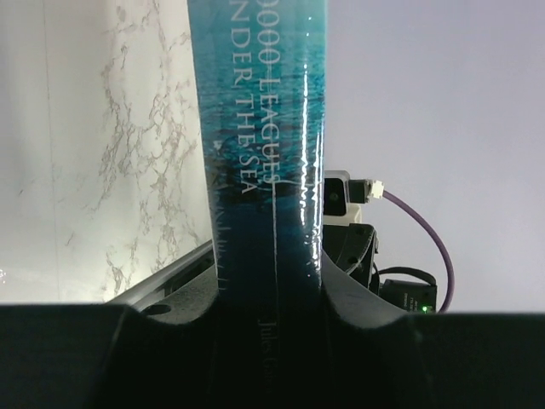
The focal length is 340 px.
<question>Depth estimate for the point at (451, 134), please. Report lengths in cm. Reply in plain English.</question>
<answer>The depth is 68.5 cm.</answer>
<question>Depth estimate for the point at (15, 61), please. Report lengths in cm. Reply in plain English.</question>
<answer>The depth is 22.2 cm.</answer>
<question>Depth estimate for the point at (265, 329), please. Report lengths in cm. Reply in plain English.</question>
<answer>The depth is 9.0 cm.</answer>
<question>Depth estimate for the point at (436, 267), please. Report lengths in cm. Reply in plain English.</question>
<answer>The depth is 74.6 cm.</answer>
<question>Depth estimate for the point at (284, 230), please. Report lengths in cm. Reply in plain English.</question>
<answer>The depth is 8.3 cm.</answer>
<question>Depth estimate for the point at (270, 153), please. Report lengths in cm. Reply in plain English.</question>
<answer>The depth is 7.7 cm.</answer>
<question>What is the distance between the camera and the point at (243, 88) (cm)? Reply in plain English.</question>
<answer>About 7.2 cm from the camera.</answer>
